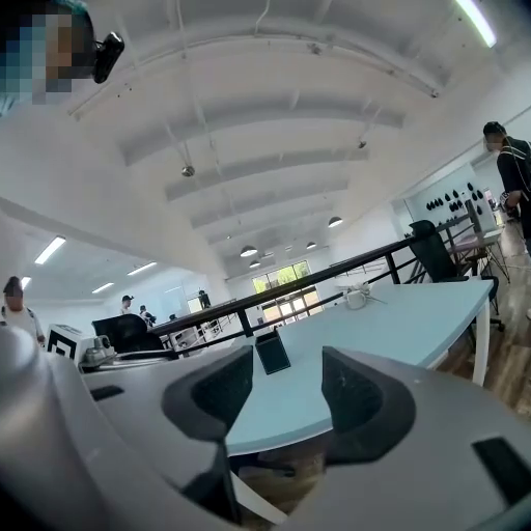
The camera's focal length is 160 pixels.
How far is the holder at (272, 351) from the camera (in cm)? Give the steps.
Actual size ≈ 9.0 cm
Opposite edges: (259, 355), (284, 346)
Size in the image = √((284 - 259)² + (355 - 346)²) = 27 px
Depth = focal length · actual size / size in the image = 160 · 9.0 / 27 = 53.3 cm
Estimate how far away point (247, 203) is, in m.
4.840
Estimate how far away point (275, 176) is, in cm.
408.3
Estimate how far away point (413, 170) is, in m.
3.090
